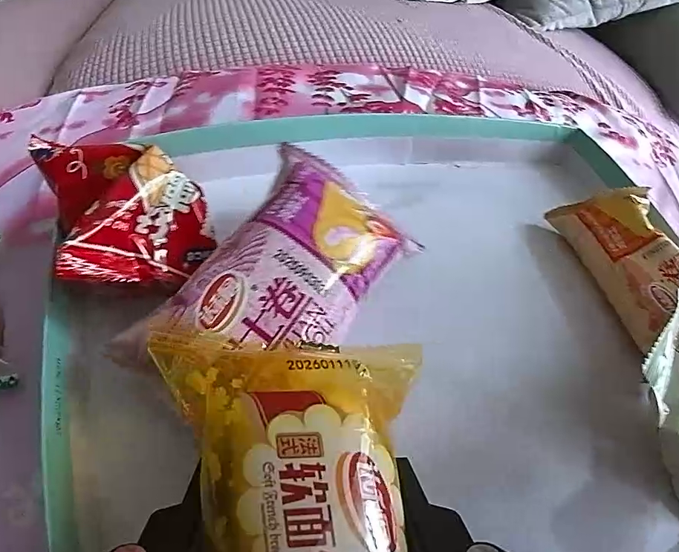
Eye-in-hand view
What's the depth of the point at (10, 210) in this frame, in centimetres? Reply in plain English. Relative to the camera, the point at (10, 210) sits at a depth of 18.9 centimetres.
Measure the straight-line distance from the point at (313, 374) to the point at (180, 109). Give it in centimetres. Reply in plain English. Measured in 3D, the distance from the point at (313, 374) to the point at (180, 109) is 22.3 centimetres.
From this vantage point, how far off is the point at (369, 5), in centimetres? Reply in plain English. The camera is separated from the point at (369, 5) by 41.4 centimetres.
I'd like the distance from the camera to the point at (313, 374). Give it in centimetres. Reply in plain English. The camera sees the point at (313, 374) at a depth of 9.4 centimetres.
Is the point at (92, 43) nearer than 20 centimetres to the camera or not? nope
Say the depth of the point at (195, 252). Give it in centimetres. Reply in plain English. The point at (195, 252) has a depth from the camera of 15.4 centimetres.
